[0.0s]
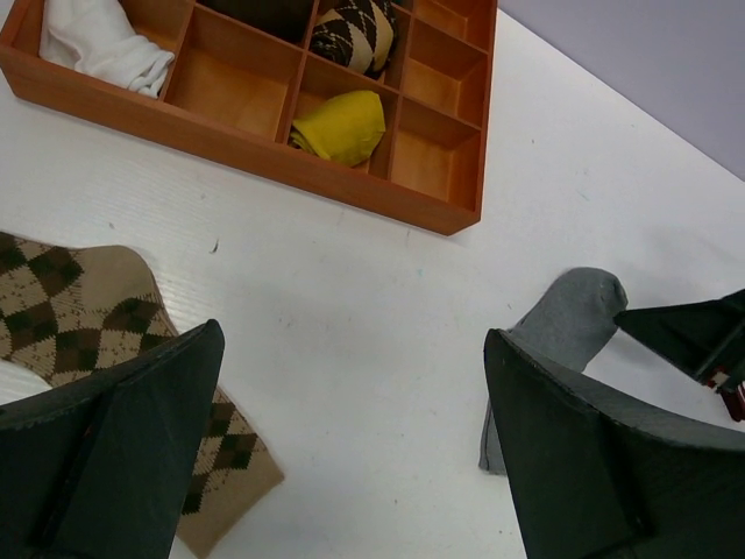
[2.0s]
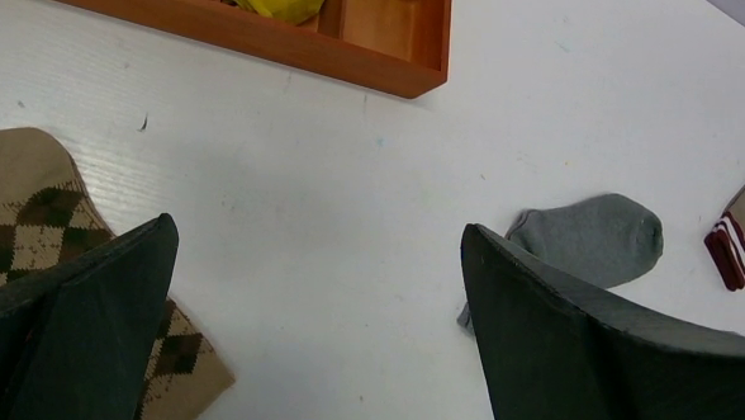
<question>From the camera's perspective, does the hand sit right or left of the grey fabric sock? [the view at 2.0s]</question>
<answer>Left</answer>
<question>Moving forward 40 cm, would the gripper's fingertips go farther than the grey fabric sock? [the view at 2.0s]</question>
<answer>Yes</answer>
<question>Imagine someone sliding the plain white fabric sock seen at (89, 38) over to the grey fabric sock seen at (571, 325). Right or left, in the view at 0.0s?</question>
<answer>Right</answer>
